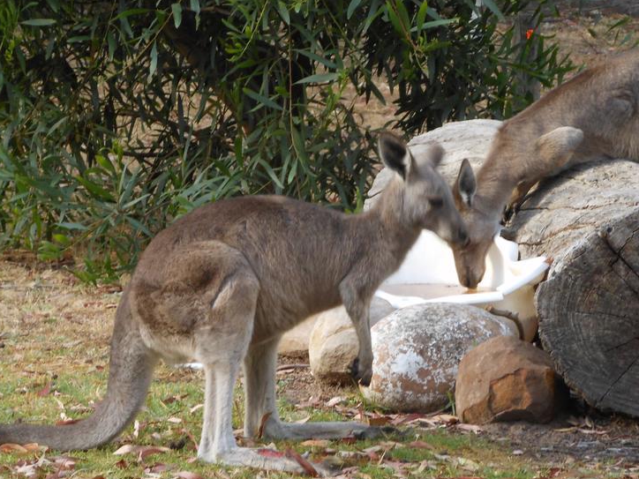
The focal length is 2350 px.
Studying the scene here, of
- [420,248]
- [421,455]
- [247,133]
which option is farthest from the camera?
[247,133]

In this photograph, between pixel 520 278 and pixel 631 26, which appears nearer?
pixel 520 278

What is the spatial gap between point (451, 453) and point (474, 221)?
2.90 m

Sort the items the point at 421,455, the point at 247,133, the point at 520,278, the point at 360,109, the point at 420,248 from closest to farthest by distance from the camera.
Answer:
the point at 421,455 < the point at 520,278 < the point at 420,248 < the point at 247,133 < the point at 360,109

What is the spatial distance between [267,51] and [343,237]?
5.64 meters

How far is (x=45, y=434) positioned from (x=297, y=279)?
1225 millimetres

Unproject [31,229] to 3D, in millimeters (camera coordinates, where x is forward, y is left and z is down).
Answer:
(15618, 1909, -65)

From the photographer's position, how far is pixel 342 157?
1527 centimetres

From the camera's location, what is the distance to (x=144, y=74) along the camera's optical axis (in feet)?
54.4

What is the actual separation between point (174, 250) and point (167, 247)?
93 millimetres

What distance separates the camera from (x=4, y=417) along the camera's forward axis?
10292 mm

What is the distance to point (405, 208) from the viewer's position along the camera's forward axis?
9.51 metres

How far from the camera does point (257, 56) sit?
1513cm

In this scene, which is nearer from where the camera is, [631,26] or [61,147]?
[61,147]

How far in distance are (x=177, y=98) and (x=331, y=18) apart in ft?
7.89

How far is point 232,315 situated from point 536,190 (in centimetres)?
459

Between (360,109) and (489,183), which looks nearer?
(489,183)

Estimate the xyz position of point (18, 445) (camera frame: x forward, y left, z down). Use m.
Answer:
(8.69, 1.11, 0.76)

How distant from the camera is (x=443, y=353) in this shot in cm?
1070

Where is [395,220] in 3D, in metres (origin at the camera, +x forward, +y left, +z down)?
(9.54, -0.31, -0.08)

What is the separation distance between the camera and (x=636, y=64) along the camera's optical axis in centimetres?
1316

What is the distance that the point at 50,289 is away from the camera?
15332 millimetres

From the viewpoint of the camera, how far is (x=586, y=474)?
29.2 ft
